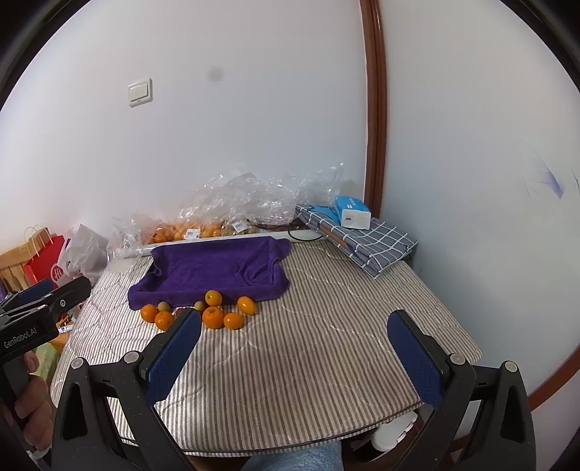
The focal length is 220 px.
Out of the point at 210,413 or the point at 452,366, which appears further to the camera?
the point at 210,413

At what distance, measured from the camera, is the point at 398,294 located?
1.490 ft

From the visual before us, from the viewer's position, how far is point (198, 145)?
0.622 metres

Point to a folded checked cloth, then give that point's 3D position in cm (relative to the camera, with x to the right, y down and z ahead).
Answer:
[366, 242], at (18.9, -0.9, 56.1)

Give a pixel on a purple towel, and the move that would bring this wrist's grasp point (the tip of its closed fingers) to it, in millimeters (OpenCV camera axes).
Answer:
[214,268], offset (-203, 19, 409)

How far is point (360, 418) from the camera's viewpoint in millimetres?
238

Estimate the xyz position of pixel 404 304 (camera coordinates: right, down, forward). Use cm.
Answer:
(23.5, 12.5, 42.7)

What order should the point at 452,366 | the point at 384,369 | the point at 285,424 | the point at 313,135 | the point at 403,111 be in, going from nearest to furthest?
1. the point at 452,366
2. the point at 285,424
3. the point at 384,369
4. the point at 403,111
5. the point at 313,135

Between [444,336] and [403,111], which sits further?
[403,111]

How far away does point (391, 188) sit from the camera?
0.720 meters

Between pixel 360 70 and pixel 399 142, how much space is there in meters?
0.309

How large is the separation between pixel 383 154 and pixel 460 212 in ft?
1.262

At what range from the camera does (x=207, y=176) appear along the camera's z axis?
2.233 ft

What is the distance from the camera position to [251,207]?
697 mm

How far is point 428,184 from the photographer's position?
1.746ft

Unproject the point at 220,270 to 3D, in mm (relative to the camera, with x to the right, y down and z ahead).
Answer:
(-184, 61, 532)

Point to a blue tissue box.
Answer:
(351, 212)

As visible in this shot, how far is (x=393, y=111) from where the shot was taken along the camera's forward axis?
23.41 inches

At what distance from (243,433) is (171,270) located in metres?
0.444

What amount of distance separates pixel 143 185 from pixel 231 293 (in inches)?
21.46
